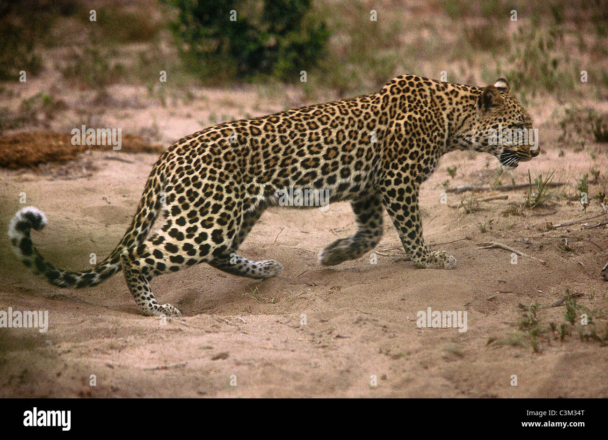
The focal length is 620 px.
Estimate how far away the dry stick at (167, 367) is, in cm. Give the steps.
Edge pixels: (142, 370), (186, 364)
Actual size: about 31.0 cm
Size in the image = sqrt((186 - 142)^2 + (370 - 364)^2) = 44 px
Distance from the camera = focal length * actual size / size in the image = 620 * 31.0 / 44 = 436.8 cm
